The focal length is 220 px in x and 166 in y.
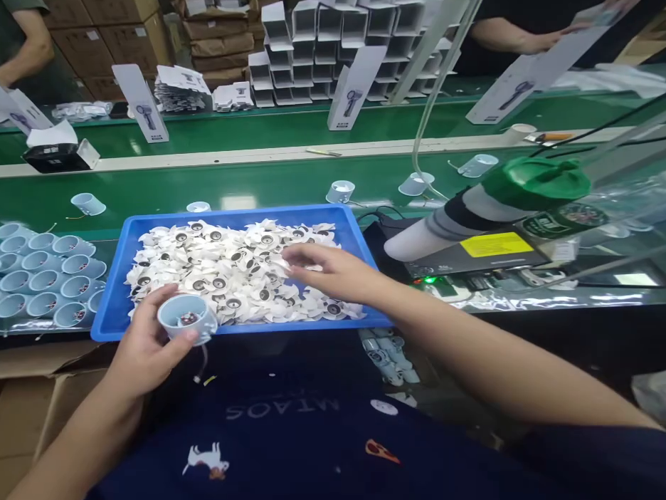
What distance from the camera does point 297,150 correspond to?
701mm

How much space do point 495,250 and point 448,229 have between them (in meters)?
0.265

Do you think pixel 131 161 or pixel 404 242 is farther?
pixel 131 161

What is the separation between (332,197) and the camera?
0.592m

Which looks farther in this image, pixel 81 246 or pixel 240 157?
pixel 240 157

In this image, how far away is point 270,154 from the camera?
66.6 cm

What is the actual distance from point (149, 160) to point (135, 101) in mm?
205

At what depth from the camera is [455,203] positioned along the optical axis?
12.13 inches

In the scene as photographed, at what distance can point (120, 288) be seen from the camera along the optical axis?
27.7cm

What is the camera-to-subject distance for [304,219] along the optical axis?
49.5cm

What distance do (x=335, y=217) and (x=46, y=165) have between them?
0.839 m

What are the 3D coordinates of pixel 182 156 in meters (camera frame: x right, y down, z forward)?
(-0.456, -0.398, 0.593)

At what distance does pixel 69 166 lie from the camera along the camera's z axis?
42.5cm

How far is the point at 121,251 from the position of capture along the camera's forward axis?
297 mm

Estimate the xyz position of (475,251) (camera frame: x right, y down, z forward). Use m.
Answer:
(0.227, 0.003, 0.517)

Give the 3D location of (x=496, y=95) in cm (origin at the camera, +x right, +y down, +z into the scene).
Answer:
(45.2, -62.0, 91.3)

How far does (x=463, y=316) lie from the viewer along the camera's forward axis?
27.4 centimetres

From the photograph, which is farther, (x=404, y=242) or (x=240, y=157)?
(x=240, y=157)

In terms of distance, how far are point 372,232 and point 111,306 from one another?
518 mm

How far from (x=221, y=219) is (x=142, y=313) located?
0.312 metres

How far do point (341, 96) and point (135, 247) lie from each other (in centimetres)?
81.6
